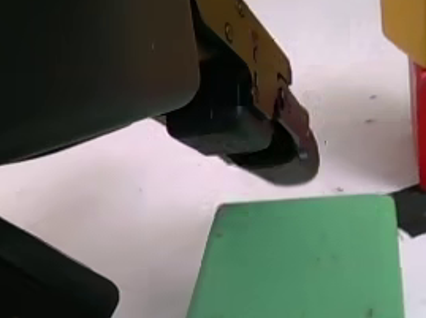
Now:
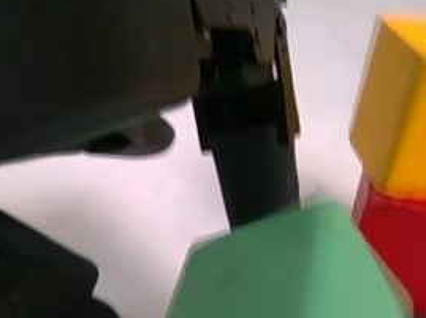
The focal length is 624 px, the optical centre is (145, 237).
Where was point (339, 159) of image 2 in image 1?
[384, 60]
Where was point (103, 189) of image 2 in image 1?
[160, 157]
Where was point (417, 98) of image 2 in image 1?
out of view
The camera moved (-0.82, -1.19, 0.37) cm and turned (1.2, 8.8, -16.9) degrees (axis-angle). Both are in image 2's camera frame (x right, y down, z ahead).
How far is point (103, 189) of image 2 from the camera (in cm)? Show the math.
Same point in image 1: (160, 157)
Lens distortion: small
Corrected for the turn = (160, 157) rotated by (-1.2, -8.8, 16.9) degrees = (86, 163)
Parallax in y = 163 - 189 = -26 px
Pixels from centre = 163 - 237 = -74 px
Depth = (focal length × move down - pixels from centre × move ahead) / parallax = (624 × (-1.19) - (-74) × 0.37) / (-26) = (-742.56 - (-27.38)) / (-26) = -715.18 / (-26) = 27.5 cm
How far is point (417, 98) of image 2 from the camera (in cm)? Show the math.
Same point in image 1: out of view, so can't triangulate
Depth ≈ 19.6 cm
